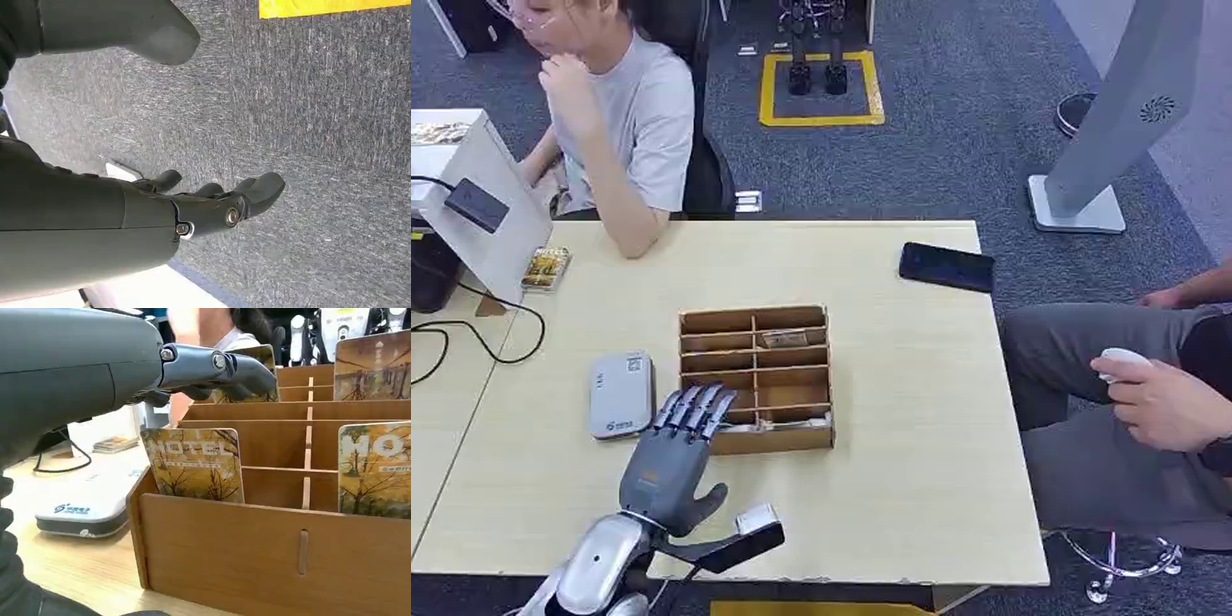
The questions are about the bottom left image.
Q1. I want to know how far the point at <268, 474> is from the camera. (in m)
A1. About 0.153m.

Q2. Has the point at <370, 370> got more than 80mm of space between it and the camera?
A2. Yes.

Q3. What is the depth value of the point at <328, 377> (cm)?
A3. About 22.6cm.

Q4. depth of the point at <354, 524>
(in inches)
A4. About 4.7in.

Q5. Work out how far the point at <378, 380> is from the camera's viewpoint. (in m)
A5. About 0.185m.

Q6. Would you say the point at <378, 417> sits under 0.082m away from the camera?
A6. No.

